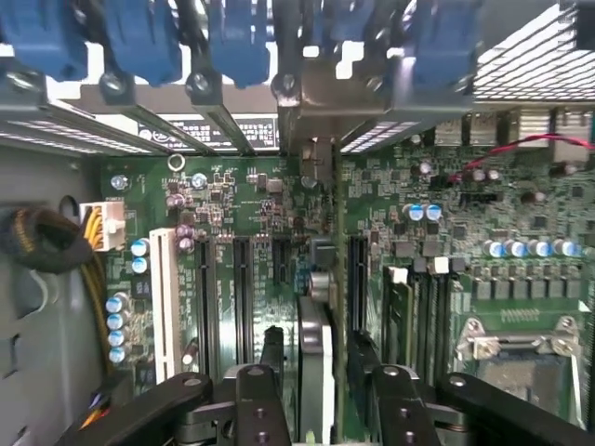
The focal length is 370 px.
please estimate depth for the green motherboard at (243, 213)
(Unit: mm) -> Looks like 196 millimetres.
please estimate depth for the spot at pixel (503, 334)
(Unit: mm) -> Looks like 207 millimetres.
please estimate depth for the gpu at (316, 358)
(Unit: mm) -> Looks like 122 millimetres.
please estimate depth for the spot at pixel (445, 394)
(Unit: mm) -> Looks like 95 millimetres.
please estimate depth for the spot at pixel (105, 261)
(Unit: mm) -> Looks like 194 millimetres.
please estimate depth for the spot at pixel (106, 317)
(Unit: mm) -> Looks like 195 millimetres.
